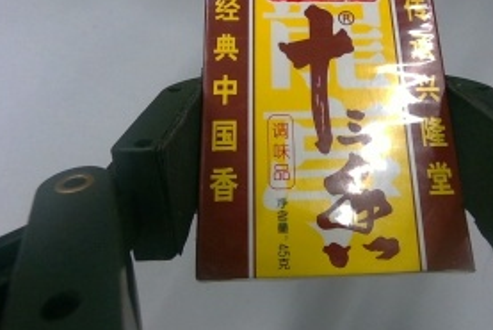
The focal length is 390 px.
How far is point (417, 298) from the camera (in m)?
0.14
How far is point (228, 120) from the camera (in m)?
0.09
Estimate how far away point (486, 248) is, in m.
0.15
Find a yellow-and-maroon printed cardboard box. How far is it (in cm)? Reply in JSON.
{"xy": [331, 189], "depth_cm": 8.3}
